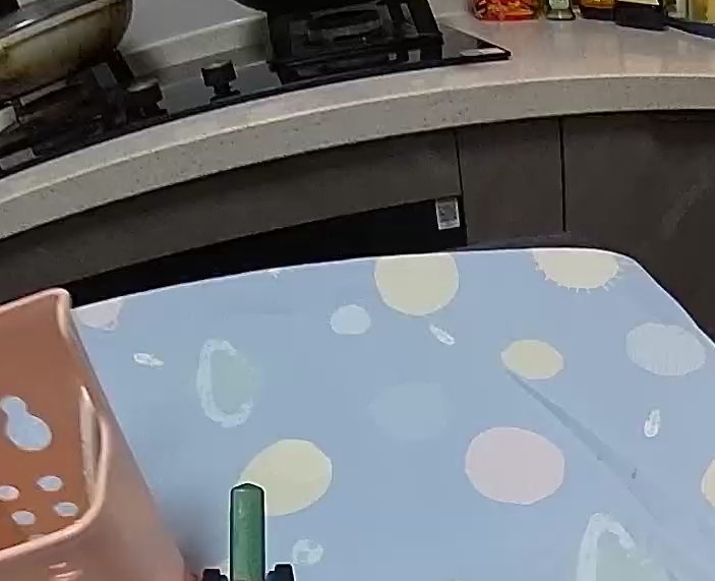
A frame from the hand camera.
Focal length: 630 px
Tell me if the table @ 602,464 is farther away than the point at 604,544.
yes
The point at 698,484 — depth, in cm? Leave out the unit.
24.7
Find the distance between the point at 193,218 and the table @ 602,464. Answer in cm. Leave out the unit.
48.4
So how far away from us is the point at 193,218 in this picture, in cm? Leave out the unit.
63.2
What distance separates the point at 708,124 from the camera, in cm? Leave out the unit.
64.7
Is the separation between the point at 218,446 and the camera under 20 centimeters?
no
